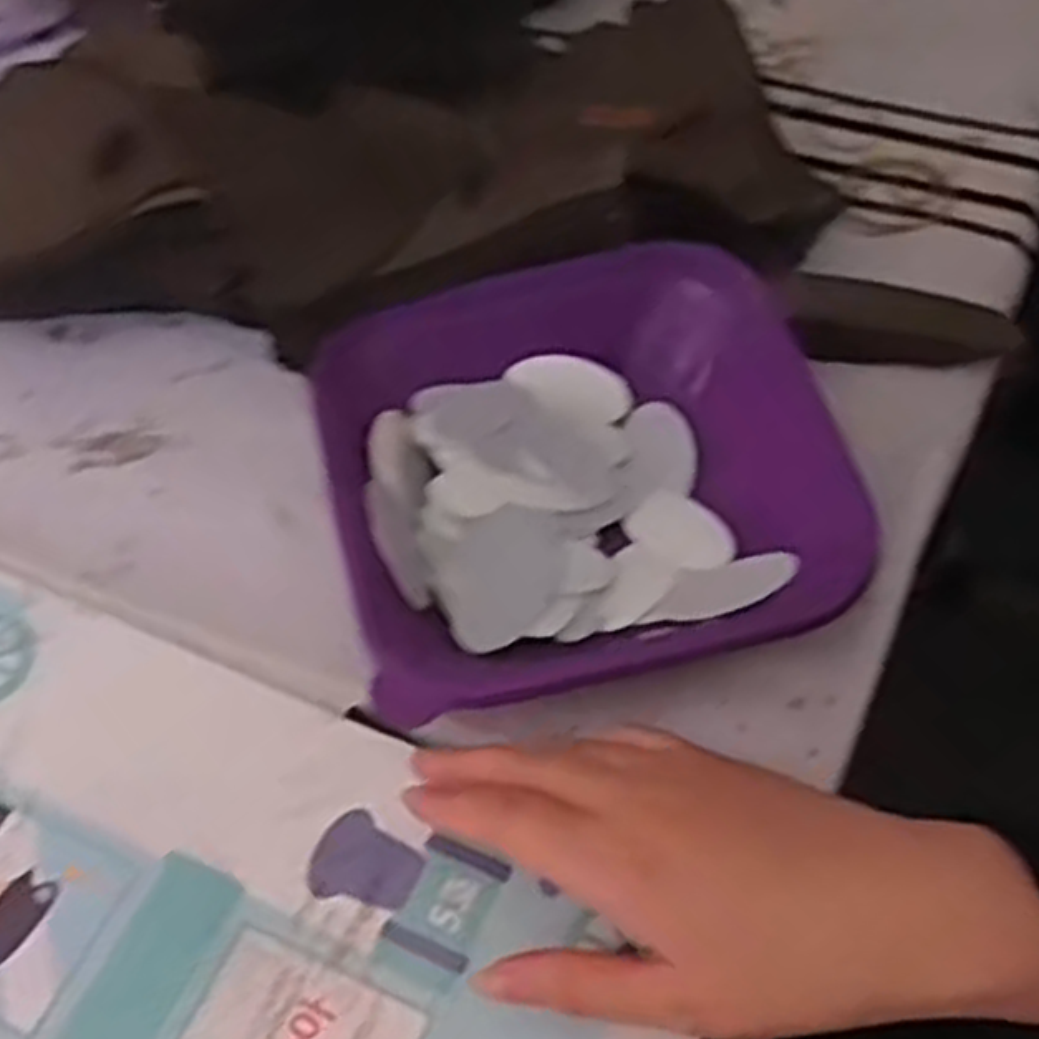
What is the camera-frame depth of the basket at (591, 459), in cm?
46.9
